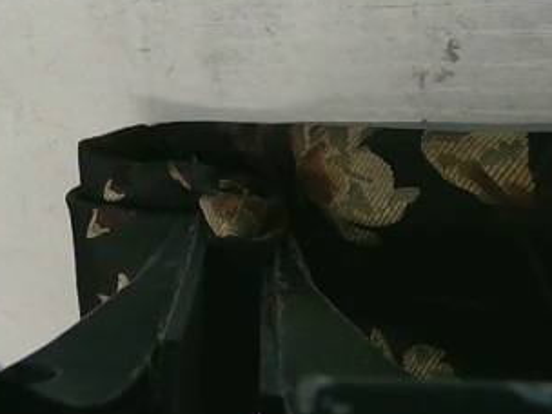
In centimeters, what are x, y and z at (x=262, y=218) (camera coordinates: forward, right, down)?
(13.3, -0.3, 0.2)

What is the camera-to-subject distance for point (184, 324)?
0.092 meters

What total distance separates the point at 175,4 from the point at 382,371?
0.349 ft

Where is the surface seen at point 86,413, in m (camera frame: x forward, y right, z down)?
(0.042, -0.011, 0.012)

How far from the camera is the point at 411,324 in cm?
13.7

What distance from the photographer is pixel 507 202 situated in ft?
0.376

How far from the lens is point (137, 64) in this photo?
0.558 feet

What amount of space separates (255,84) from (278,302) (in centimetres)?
6.5

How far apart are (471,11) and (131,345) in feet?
0.259

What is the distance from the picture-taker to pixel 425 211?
0.124m

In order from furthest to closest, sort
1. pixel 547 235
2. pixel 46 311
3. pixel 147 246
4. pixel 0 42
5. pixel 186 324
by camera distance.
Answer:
pixel 46 311 → pixel 0 42 → pixel 147 246 → pixel 547 235 → pixel 186 324

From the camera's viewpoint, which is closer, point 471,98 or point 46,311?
point 471,98

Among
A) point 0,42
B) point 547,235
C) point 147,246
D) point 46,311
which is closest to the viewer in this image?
point 547,235

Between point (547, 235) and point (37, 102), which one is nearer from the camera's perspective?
point (547, 235)

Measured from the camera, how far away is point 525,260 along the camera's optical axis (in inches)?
4.61

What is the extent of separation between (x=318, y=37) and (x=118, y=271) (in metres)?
0.068

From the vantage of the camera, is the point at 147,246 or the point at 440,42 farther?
the point at 147,246

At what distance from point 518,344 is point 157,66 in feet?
0.325

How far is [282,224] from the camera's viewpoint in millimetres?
139

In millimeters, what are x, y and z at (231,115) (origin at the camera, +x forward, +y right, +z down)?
(158, -10, -21)

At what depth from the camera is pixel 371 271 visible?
0.447 feet

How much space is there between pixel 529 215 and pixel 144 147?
0.287 ft

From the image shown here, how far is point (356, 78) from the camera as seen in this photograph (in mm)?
137
